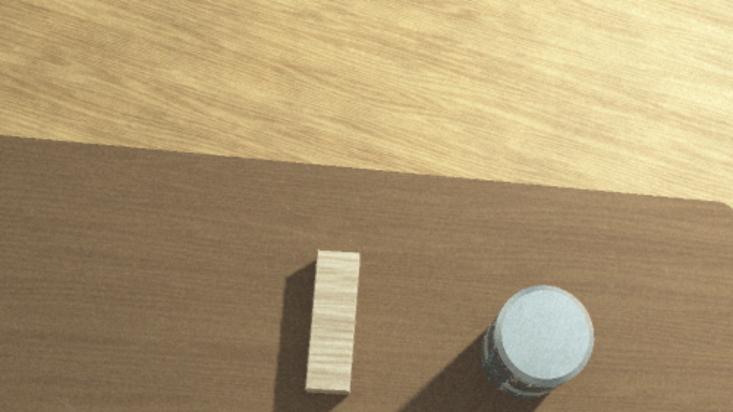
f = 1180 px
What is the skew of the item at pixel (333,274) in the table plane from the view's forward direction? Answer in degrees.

6

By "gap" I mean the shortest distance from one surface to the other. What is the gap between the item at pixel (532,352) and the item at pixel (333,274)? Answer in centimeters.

9.5

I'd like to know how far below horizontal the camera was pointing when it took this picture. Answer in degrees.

77

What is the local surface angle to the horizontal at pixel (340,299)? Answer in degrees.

0

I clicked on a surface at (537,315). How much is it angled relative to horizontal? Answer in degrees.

0

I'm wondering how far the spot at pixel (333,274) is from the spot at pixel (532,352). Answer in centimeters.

17.7

